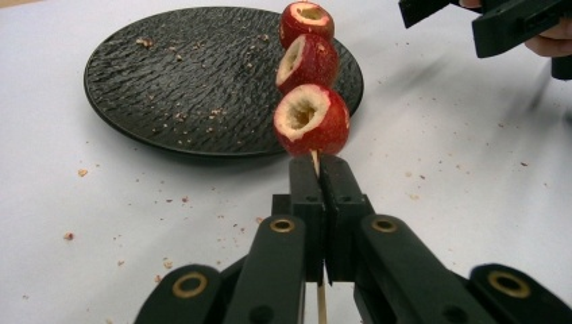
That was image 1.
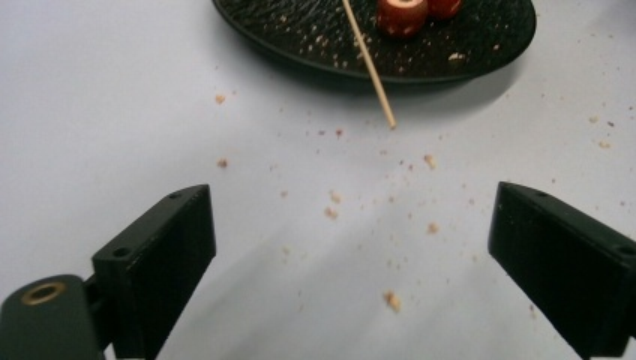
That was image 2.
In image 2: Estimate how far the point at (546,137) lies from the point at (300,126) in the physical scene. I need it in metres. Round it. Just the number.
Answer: 0.13
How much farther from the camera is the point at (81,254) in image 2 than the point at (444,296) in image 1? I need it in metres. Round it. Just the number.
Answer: 0.07
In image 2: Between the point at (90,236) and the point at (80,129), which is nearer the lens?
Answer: point at (90,236)
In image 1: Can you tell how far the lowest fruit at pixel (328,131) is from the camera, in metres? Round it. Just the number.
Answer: 0.09
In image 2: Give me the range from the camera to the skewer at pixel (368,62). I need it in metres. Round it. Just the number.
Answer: 0.17
